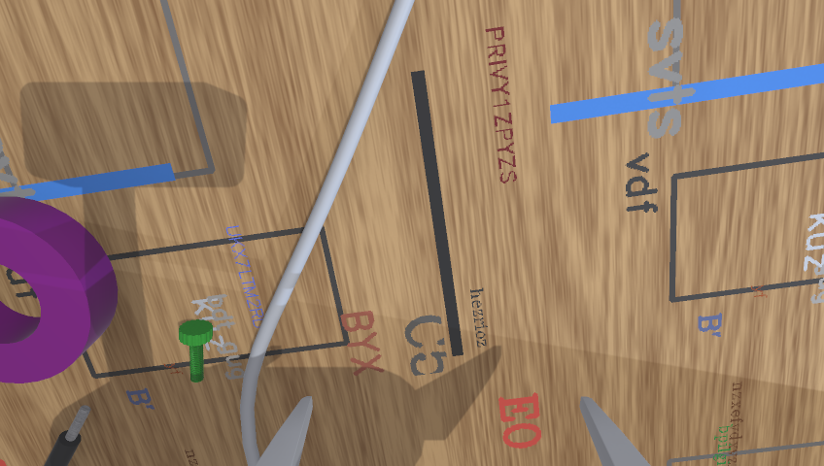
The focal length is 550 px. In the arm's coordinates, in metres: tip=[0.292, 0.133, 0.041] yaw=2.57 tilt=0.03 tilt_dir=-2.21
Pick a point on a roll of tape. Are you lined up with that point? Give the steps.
Roll of tape: at (60, 288)
Going straight down, the gripper lands at: (438, 321)
Offset right in the image: about -0.130 m
Offset up in the image: about 0.023 m
Image right, in the arm's axes = (cos(yaw), sin(yaw)) = (cos(2.57), sin(2.57)) = (-0.841, 0.541)
Image up, in the arm's axes = (-sin(yaw), cos(yaw)) = (-0.541, -0.841)
Move = offset right * image right + offset up * image up = -0.130 * (-0.841, 0.541) + 0.023 * (-0.541, -0.841) = (0.097, -0.090) m
Target = tip + move = (0.292, 0.133) + (0.097, -0.090) = (0.389, 0.043) m
Length of the move = sqrt(0.097^2 + (-0.090)^2) = 0.132 m
Lined up (within 0.02 m)? 0.132 >= 0.02, so no
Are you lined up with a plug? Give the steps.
Plug: at (68, 441)
Going straight down, the gripper lands at: (438, 321)
Offset right in the image: about -0.153 m
Offset up in the image: about -0.053 m
Image right, in the arm's axes = (cos(yaw), sin(yaw)) = (cos(2.57), sin(2.57)) = (-0.841, 0.541)
Image up, in the arm's axes = (-sin(yaw), cos(yaw)) = (-0.541, -0.841)
Move = offset right * image right + offset up * image up = -0.153 * (-0.841, 0.541) + (-0.053) * (-0.541, -0.841) = (0.157, -0.038) m
Target = tip + move = (0.292, 0.133) + (0.157, -0.038) = (0.449, 0.095) m
Length of the move = sqrt(0.157^2 + (-0.038)^2) = 0.162 m
Lined up (within 0.02 m)? 0.162 >= 0.02, so no
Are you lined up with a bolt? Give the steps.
Bolt: at (195, 339)
Going straight down, the gripper lands at: (438, 321)
Offset right in the image: about -0.091 m
Offset up in the image: about -0.001 m
Image right, in the arm's axes = (cos(yaw), sin(yaw)) = (cos(2.57), sin(2.57)) = (-0.841, 0.541)
Image up, in the arm's axes = (-sin(yaw), cos(yaw)) = (-0.541, -0.841)
Move = offset right * image right + offset up * image up = -0.091 * (-0.841, 0.541) + (-0.001) * (-0.541, -0.841) = (0.077, -0.048) m
Target = tip + move = (0.292, 0.133) + (0.077, -0.048) = (0.369, 0.085) m
Length of the move = sqrt(0.077^2 + (-0.048)^2) = 0.091 m
Lined up (within 0.02 m)? 0.091 >= 0.02, so no
